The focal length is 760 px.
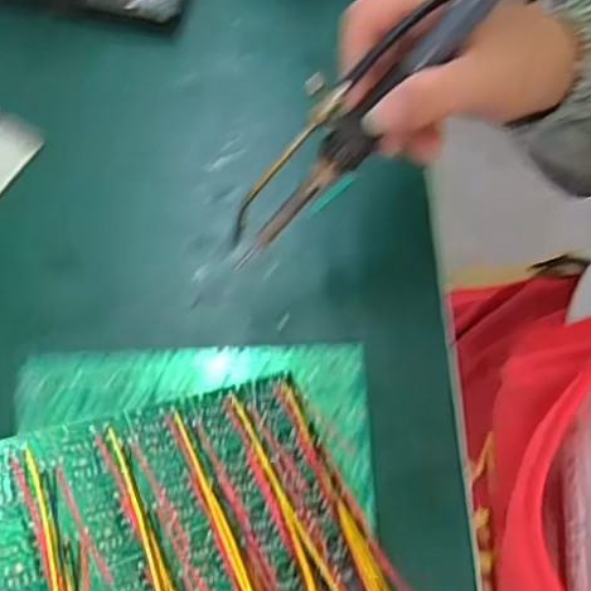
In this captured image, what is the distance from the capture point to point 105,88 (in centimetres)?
47.2

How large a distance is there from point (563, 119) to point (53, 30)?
310mm

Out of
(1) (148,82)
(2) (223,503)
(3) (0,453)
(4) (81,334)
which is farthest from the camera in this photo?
(1) (148,82)

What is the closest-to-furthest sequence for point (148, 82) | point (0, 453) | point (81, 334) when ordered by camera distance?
point (0, 453) < point (81, 334) < point (148, 82)

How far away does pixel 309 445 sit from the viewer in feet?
1.18

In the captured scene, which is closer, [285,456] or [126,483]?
[126,483]

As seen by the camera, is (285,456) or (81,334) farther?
(81,334)

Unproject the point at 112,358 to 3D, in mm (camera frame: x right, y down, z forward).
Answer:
(-97, 33, 402)

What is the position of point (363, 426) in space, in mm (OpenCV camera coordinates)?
(34, 67, 389)

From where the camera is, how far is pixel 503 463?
35.8cm

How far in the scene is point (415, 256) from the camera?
0.44 metres

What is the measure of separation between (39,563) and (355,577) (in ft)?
0.49

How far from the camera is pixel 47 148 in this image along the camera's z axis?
455 mm

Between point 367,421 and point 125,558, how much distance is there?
161 millimetres

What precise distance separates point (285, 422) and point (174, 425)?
0.220 ft

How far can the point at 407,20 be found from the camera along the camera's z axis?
0.32 meters

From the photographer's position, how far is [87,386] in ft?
1.29

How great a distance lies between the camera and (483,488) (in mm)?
433

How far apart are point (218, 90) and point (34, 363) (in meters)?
0.20

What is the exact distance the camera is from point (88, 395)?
15.35 inches

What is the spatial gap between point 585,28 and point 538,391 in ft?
0.55

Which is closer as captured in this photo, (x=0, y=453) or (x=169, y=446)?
(x=0, y=453)

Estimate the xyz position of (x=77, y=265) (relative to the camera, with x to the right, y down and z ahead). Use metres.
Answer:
(-0.121, -0.017, 0.421)
